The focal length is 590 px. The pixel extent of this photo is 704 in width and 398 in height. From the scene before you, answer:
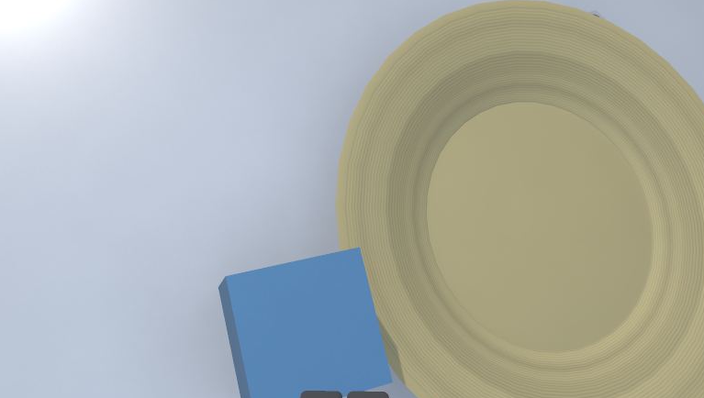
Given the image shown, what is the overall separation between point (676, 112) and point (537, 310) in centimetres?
10.4

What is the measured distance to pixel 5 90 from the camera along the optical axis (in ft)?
0.628

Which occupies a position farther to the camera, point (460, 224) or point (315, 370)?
point (460, 224)

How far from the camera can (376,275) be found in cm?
19.6

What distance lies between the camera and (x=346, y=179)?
0.198m

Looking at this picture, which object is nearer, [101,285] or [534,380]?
[101,285]

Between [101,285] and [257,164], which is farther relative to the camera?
[257,164]

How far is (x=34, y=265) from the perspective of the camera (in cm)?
18.2

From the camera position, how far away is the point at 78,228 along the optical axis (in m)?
0.188

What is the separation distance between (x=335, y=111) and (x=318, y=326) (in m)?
0.090

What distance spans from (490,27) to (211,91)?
109mm

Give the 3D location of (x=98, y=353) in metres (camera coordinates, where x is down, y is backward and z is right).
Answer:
(0.048, -0.182, -0.079)

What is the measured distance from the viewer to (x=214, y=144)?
206 mm

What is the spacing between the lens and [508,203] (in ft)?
0.747

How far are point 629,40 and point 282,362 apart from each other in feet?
0.630

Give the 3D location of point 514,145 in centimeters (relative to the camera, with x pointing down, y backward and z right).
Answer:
(-2.1, -23.4, 6.4)

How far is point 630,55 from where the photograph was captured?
24.5 cm
